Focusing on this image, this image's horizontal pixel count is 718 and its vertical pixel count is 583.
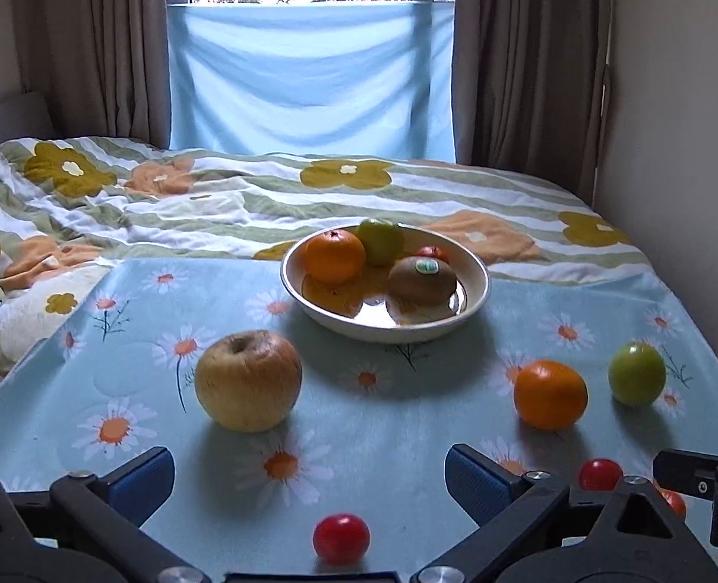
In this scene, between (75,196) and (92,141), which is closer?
(75,196)

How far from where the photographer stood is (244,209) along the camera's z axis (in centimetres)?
107.6

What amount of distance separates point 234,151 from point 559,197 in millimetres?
1233

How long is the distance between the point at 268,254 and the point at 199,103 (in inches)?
43.26

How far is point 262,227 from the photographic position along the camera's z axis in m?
1.016

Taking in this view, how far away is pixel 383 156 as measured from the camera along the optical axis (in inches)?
67.34

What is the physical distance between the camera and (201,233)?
0.986 meters

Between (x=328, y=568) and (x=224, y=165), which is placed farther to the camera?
(x=224, y=165)

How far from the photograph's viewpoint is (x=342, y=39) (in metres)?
1.486

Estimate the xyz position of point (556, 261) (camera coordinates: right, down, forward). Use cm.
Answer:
(43.8, -7.6, 91.4)

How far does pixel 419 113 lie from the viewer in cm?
163.9

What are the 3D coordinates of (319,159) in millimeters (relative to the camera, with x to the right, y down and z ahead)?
(-117, -420, 1363)

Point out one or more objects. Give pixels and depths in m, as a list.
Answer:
- small red cherry tomato (341, 537): 0.205 m
- wrinkled skin (248, 382): 0.261 m

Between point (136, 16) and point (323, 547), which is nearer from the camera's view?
point (323, 547)

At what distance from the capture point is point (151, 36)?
4.411ft

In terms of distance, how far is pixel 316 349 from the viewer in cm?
37.1

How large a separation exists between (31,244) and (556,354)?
1.123 m

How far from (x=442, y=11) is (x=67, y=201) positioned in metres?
1.433
